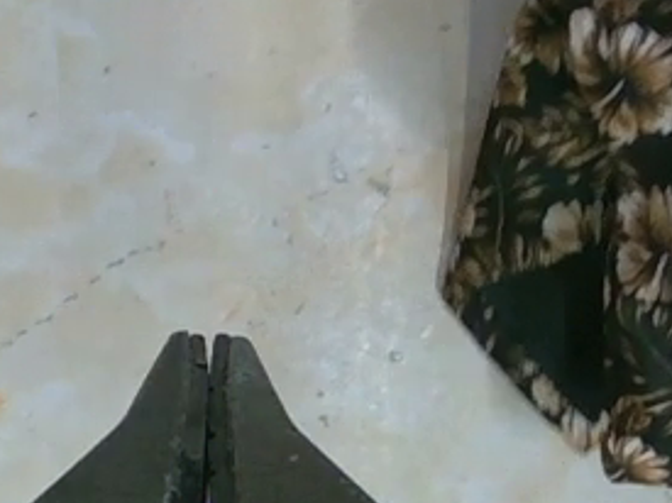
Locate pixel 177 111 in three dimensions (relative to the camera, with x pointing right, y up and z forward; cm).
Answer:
(-3.5, 3.0, 22.5)

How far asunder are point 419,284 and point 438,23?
60mm

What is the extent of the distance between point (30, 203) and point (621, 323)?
0.124 metres

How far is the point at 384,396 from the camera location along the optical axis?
0.253 meters

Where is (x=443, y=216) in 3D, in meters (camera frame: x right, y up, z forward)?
(0.024, 0.008, 0.249)

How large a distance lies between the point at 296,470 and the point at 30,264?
0.135 m

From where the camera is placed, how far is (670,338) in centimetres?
21.5

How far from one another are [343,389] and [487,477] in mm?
45

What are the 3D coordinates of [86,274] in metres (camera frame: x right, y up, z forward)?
(-0.055, -0.005, 0.226)

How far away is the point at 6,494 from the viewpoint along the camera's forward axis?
9.01 inches

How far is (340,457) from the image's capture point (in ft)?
0.828

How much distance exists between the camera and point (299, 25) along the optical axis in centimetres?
23.1

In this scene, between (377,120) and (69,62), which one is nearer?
(69,62)

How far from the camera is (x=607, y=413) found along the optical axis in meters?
0.236

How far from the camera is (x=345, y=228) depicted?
0.795 ft

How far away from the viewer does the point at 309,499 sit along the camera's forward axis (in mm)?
95

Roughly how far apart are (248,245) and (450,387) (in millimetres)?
62

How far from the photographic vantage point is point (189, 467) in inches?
3.96

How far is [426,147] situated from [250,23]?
5.0cm
